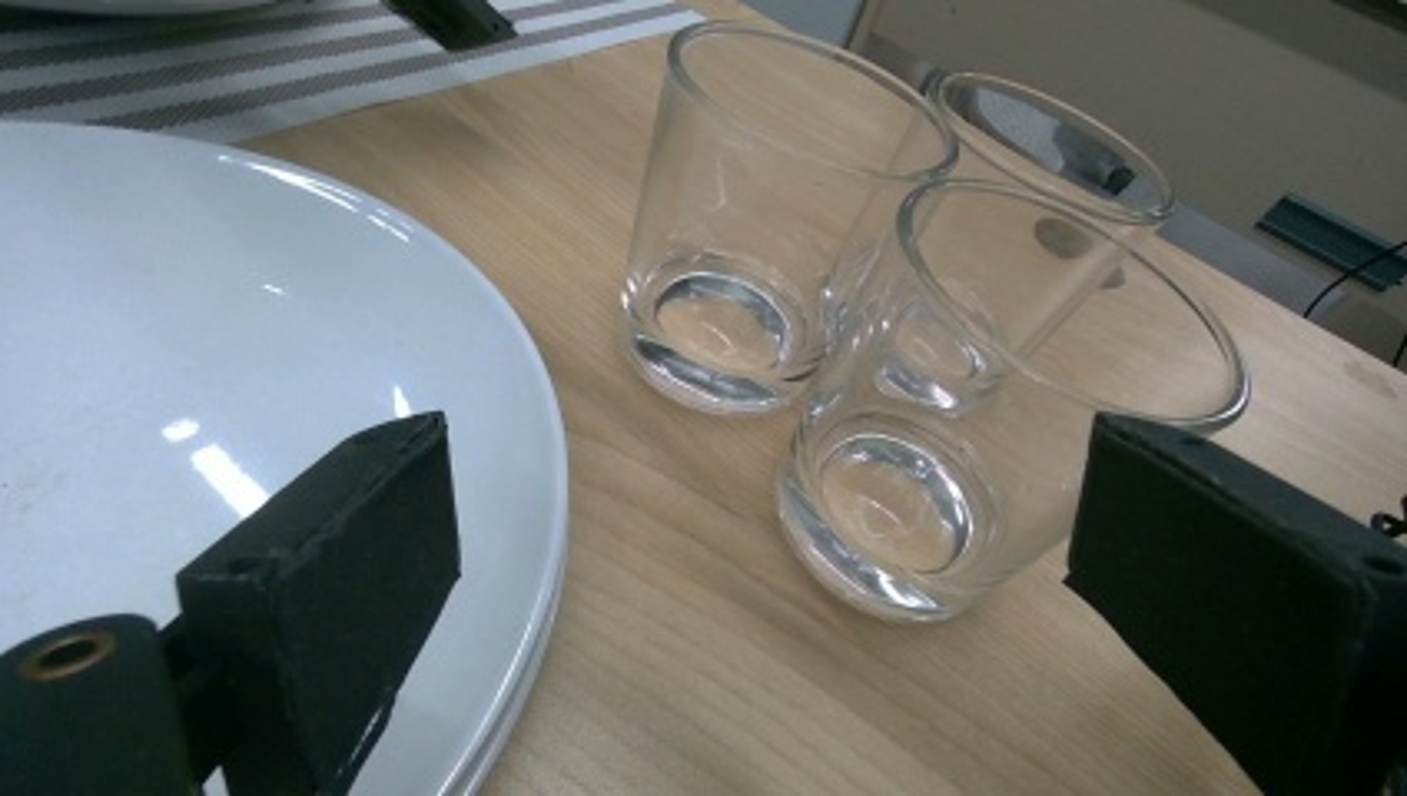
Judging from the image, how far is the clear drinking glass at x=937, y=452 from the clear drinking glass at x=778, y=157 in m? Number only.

0.070

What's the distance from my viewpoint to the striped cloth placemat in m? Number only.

0.261

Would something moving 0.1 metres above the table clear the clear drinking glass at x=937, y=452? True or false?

True.

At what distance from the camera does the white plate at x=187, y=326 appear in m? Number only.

0.172

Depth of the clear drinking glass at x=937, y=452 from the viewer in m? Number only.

0.142

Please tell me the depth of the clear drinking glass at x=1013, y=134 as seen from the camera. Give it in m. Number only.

0.223

